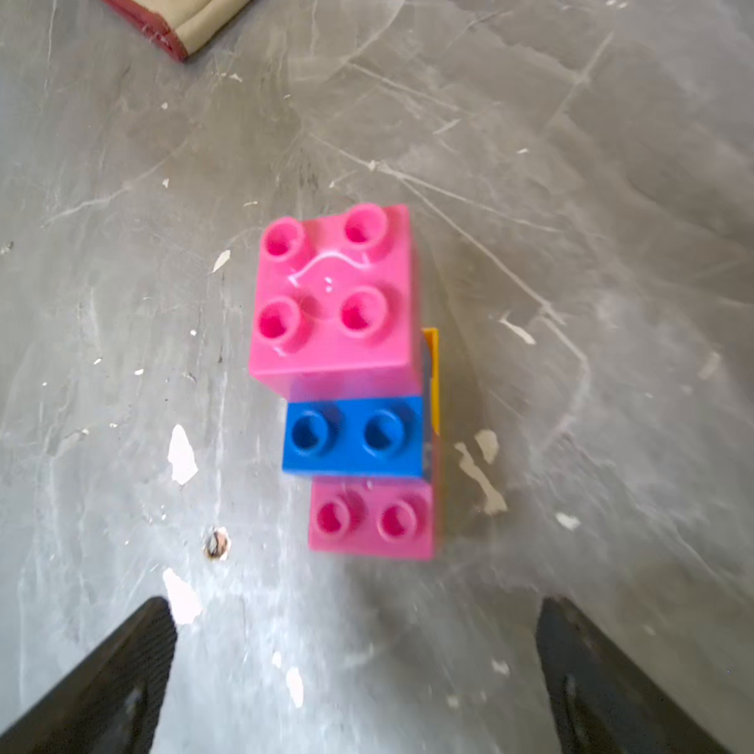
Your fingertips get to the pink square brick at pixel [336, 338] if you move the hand three millimetres to the left, fifty-nine millimetres up and ten millimetres forward.
